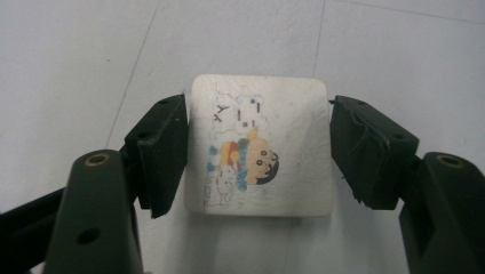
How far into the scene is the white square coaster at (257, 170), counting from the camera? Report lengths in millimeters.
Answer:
approximately 88 mm
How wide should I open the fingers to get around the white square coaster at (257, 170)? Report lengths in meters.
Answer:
approximately 0.052 m
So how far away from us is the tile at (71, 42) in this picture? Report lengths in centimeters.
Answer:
approximately 13.2 cm
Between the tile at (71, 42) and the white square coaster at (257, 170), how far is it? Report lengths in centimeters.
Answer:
approximately 12.4 cm
